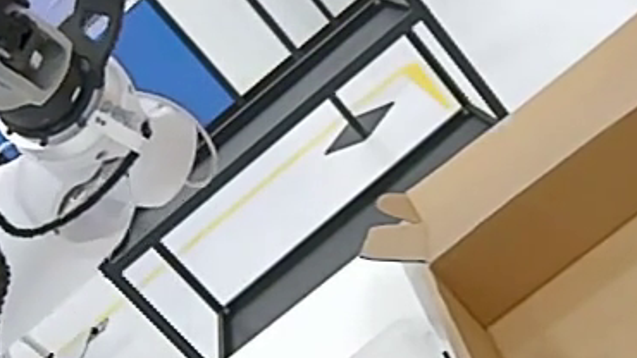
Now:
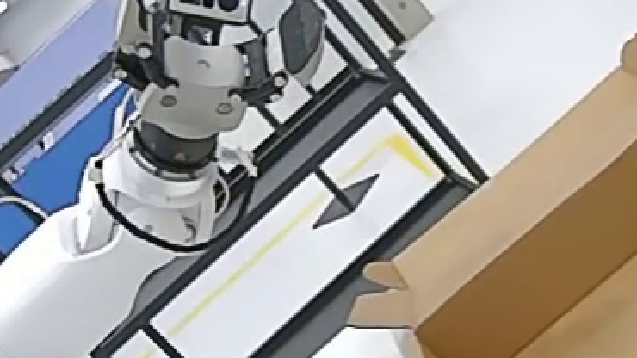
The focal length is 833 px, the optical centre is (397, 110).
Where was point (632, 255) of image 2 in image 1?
out of view
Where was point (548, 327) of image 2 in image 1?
[566, 266]
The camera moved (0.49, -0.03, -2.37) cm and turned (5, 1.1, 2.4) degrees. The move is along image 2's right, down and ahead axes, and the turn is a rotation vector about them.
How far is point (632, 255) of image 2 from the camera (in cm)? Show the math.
In image 1: out of view, so can't triangulate
Depth by eye: about 62.3 cm
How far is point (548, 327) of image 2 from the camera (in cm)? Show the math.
In image 1: (566, 266)
Lens distortion: small
Corrected for the turn = (566, 266) rotated by (-5, -1.1, -2.4) degrees = (561, 335)
Disparity in x = 561 - 548 = 13 px
Pixels from centre = 561 - 397 = 164 px
Depth = (focal length * move right - pixels from centre * move ahead) / disparity = (833 * 0.49 - 164 * (-2.37)) / 13 = (408.17 - (-388.68)) / 13 = 796.85 / 13 = 61.3 cm
